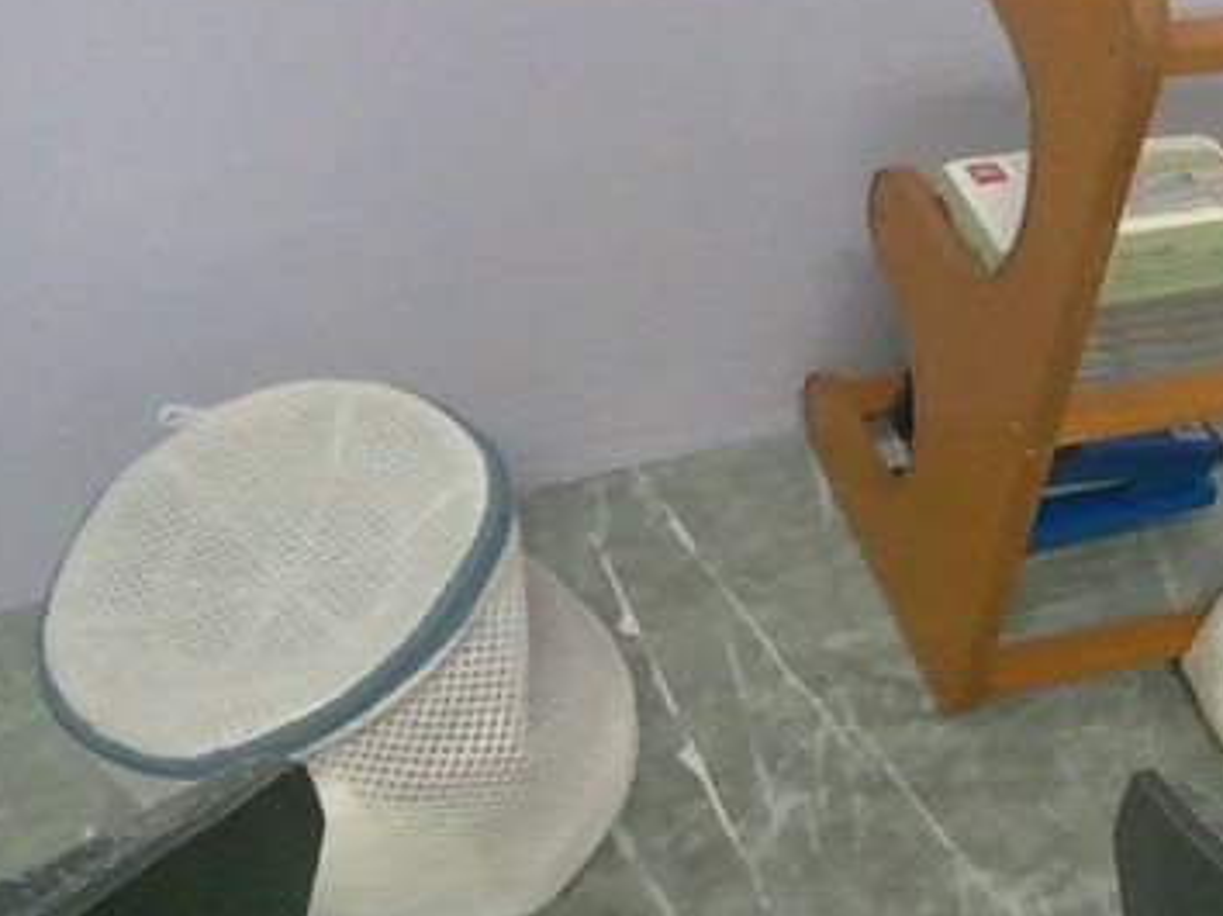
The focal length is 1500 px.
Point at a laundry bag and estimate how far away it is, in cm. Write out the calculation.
Location: (305, 613)
Edge pixels: (145, 452), (567, 875)
Size in the image = √((567 - 145)² + (875 - 452)²) = 598 px
Actual size ≈ 20.7 cm
Distance from the camera = focal length × actual size / size in the image = 1500 × 20.7 / 598 = 51.9 cm
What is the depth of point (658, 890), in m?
0.547
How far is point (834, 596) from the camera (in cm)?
64.7
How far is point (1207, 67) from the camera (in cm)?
39.3
